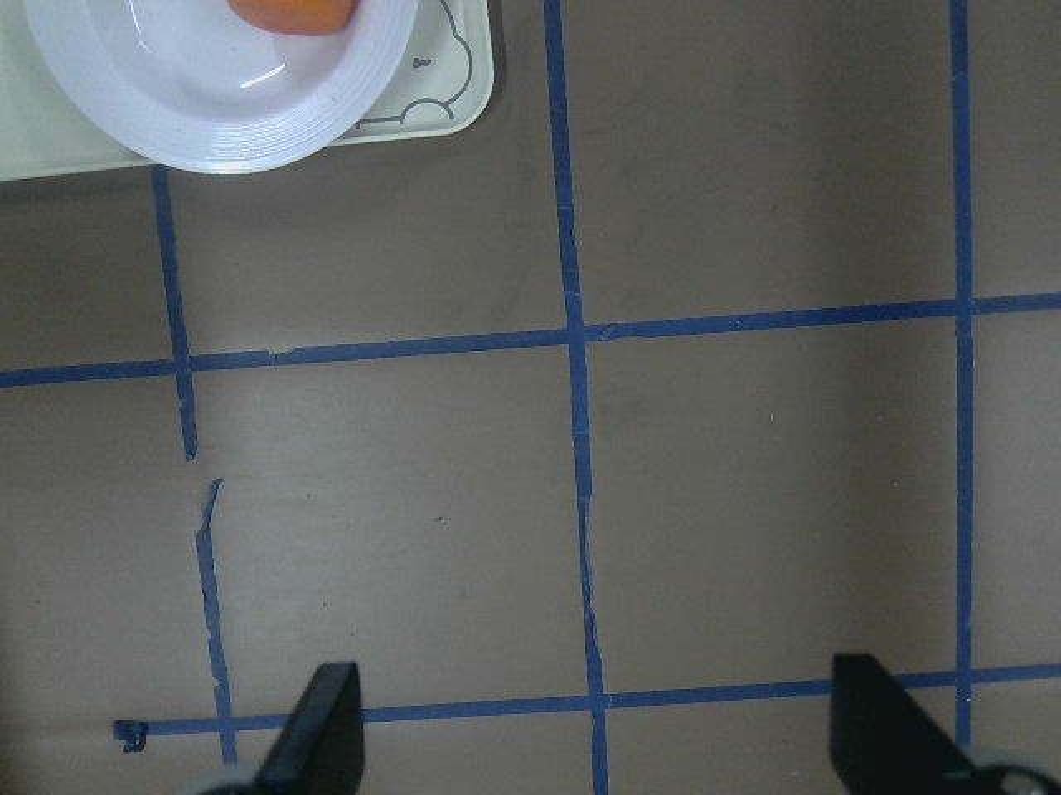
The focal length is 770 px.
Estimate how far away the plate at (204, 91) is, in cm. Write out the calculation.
Real size ≈ 18.6 cm
Opposite edges: (62, 86), (385, 86)
Size in the image = 385 - 62 = 323 px
Depth = focal length * real size / size in the image = 770 * 18.6 / 323 = 44.3 cm
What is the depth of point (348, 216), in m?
0.468
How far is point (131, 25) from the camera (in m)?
0.455
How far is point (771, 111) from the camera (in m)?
0.458
